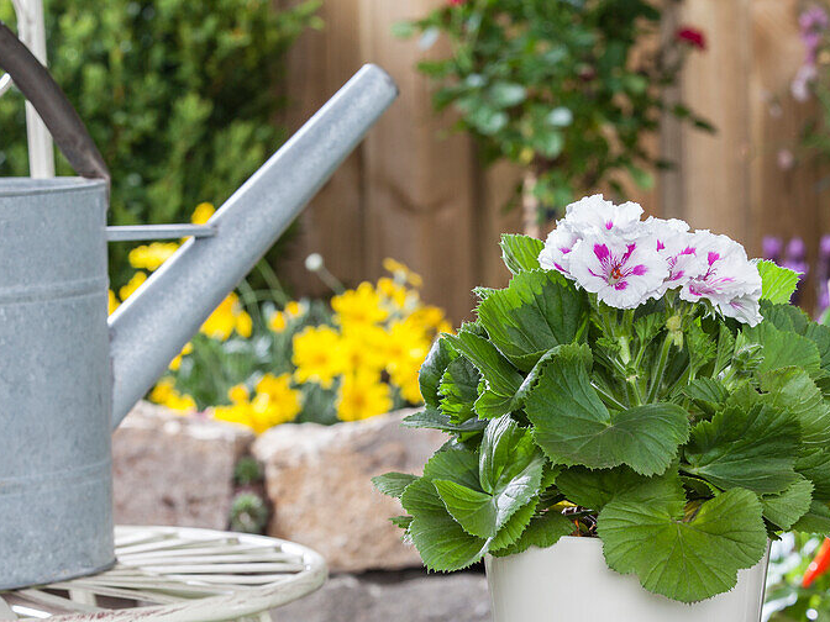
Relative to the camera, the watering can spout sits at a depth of 139.2cm.
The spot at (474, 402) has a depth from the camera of 118.8cm.
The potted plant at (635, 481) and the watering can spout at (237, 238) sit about 36.1cm from each other.
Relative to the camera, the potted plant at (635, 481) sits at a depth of 114.1cm.
